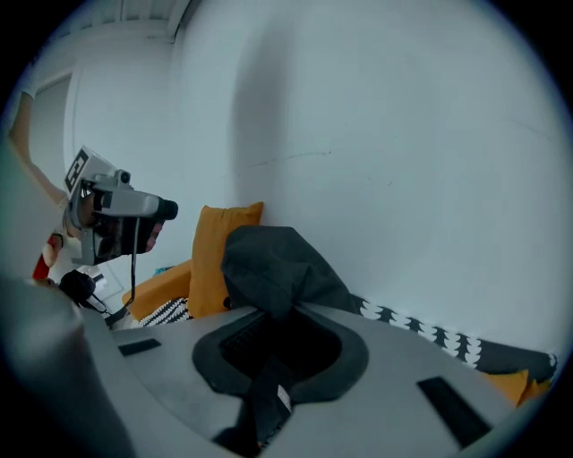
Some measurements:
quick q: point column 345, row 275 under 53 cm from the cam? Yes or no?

yes

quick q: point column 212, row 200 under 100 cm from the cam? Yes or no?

yes

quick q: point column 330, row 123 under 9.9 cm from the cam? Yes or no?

no

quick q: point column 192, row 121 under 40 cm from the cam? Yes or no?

no

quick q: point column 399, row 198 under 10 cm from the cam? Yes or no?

no

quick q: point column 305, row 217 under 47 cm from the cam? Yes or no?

yes

